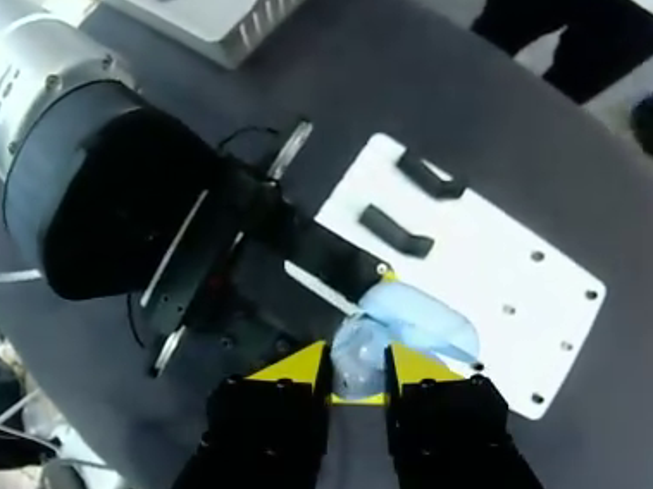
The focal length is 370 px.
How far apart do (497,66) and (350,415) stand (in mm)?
394

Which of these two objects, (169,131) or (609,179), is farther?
(609,179)

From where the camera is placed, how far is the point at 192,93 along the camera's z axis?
1.164 ft

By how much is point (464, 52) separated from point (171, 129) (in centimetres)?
35.9

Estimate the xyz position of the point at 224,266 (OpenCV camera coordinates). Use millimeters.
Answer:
(-41, 9, 144)

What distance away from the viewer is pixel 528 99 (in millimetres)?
331

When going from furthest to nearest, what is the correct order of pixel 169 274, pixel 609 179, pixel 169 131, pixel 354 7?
pixel 354 7
pixel 609 179
pixel 169 274
pixel 169 131

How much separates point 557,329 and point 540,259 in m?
0.073

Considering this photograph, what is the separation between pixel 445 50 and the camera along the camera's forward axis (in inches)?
13.53

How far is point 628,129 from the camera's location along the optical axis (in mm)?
995

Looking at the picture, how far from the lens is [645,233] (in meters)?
0.301

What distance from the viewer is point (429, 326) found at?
0.122 meters

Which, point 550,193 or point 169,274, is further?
point 550,193

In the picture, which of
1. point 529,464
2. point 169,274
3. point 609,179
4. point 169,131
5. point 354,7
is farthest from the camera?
point 354,7

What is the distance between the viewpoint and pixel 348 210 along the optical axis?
32.5cm

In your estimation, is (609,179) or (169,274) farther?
(609,179)

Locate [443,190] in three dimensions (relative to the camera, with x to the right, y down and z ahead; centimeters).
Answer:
(10.1, -4.7, 30.1)

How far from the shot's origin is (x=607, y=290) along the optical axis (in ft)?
0.980

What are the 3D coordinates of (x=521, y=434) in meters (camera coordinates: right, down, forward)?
(0.185, 0.196, 0.290)

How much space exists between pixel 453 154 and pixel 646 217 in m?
0.257

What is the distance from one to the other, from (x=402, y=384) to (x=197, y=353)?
0.284m

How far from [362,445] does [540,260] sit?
24.3cm

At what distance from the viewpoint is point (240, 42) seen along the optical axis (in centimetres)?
32.6
